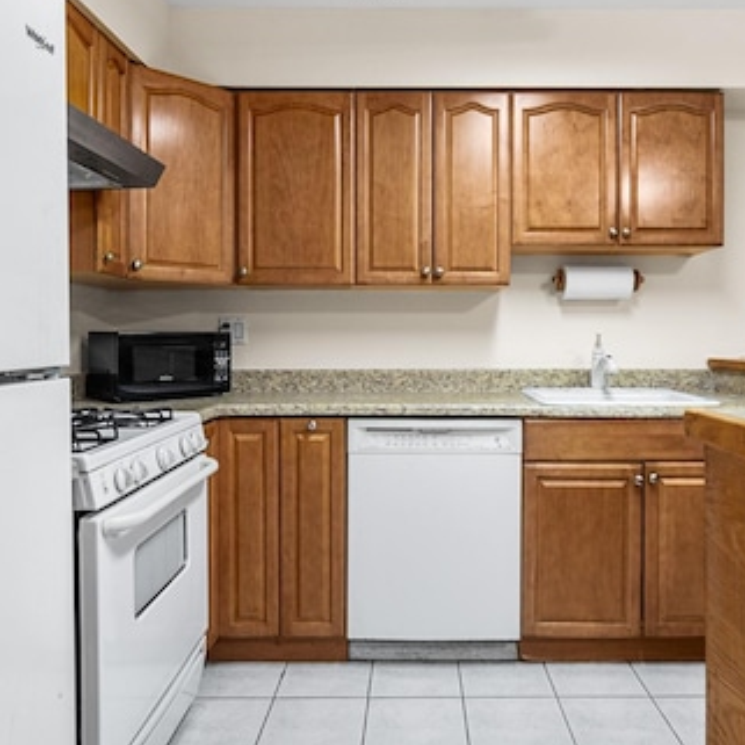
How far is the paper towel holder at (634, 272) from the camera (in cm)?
279.9
